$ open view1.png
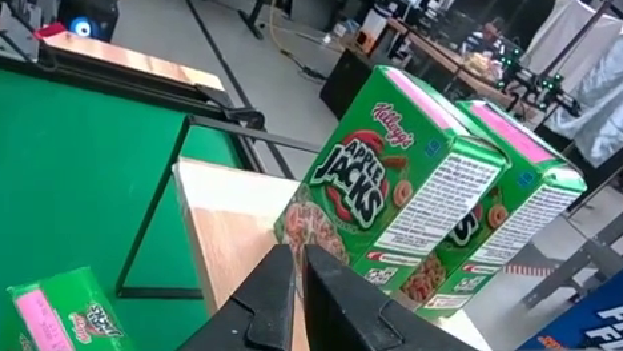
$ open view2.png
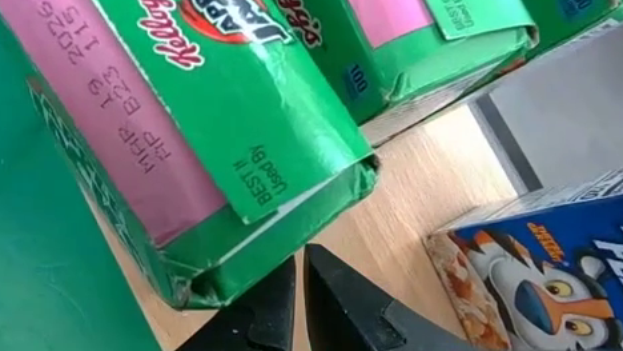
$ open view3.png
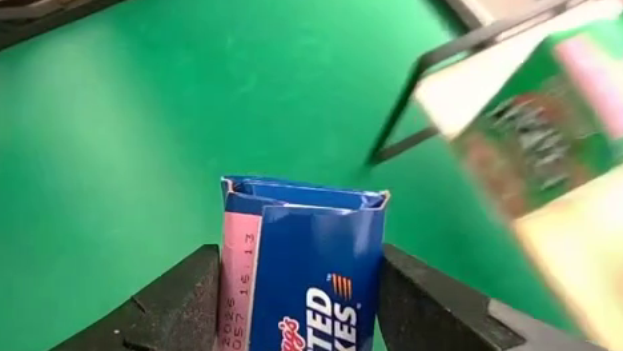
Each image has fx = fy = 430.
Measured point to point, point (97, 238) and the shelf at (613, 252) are 0.4 metres apart.
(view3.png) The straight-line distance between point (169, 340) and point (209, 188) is 0.4 metres.
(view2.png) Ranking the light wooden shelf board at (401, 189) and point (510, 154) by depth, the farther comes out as point (510, 154).
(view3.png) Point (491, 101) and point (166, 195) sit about 0.3 metres from each other.
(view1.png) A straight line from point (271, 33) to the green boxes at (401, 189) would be 4.9 metres long.
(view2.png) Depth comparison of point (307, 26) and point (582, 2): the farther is point (582, 2).
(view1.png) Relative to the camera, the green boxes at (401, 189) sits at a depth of 0.2 metres.
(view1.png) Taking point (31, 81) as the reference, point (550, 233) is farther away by 3.3 metres.
